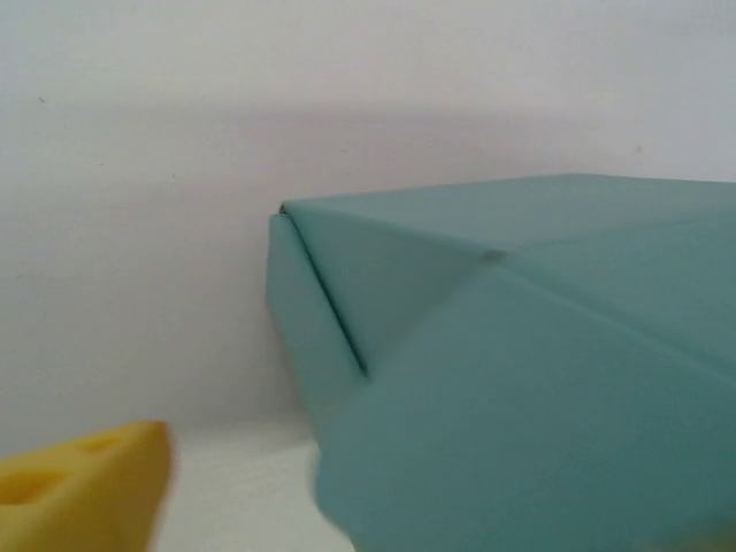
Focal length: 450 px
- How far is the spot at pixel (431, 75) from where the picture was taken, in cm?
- 22.3 cm
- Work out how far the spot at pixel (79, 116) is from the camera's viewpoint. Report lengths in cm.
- 15.9 cm
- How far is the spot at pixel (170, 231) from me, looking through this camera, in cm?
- 15.9 cm
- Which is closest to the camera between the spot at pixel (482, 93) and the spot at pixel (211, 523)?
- The spot at pixel (211, 523)
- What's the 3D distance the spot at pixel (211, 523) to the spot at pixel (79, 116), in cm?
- 14.5 cm
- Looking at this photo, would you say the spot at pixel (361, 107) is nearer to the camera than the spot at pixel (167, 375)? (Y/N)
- N
